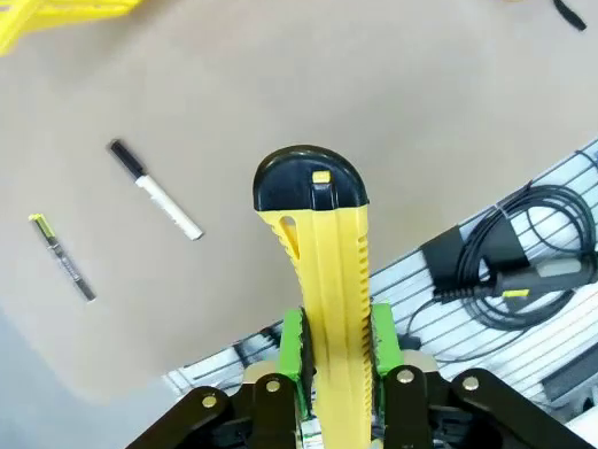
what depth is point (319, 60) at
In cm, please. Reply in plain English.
The depth of point (319, 60) is 36.3 cm.
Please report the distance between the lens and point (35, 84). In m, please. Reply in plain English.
The camera sees point (35, 84) at a depth of 0.399 m.
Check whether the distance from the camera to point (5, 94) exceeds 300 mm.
yes
